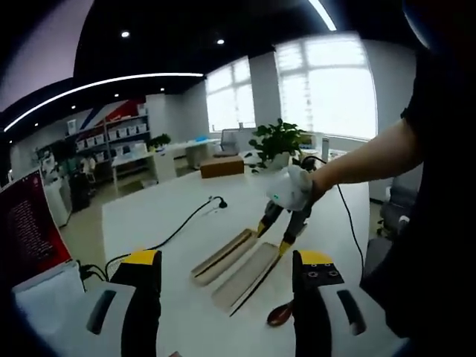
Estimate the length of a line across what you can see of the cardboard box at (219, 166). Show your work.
Actual size: about 30.1 cm
Edges: (200, 169), (243, 163)
Size in pixels = sqrt((243 - 200)^2 + (169 - 163)^2) = 43 px
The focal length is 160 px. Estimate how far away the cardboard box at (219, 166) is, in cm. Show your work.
Depth = focal length * actual size / size in pixels = 160 * 30.1 / 43 = 112.0 cm
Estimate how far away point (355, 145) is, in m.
1.766
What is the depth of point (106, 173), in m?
3.945
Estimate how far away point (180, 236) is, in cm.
50.5
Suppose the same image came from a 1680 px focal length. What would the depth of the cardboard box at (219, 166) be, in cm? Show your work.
Depth = focal length * actual size / size in pixels = 1680 * 30.1 / 43 = 1176.0 cm
